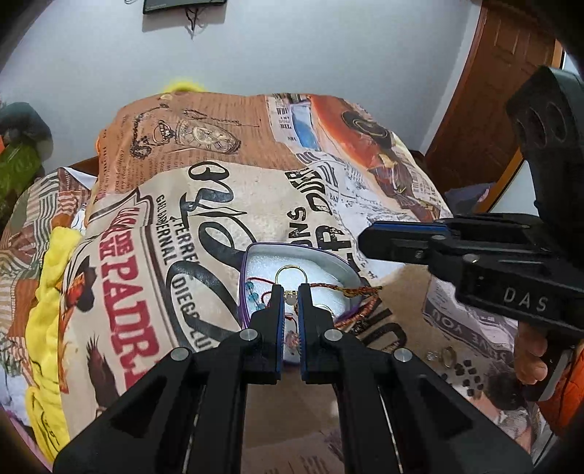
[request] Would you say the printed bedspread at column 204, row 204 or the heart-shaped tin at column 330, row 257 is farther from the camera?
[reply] The printed bedspread
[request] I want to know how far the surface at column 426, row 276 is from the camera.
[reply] 8.1 in
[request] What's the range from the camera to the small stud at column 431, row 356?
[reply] 5.4 in
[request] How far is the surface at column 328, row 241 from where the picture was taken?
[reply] 9.1 in
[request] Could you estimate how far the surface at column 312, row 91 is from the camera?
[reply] 45.7 in
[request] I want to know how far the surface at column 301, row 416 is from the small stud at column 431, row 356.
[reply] 4.4 in
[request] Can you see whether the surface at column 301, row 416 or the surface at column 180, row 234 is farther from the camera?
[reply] The surface at column 180, row 234
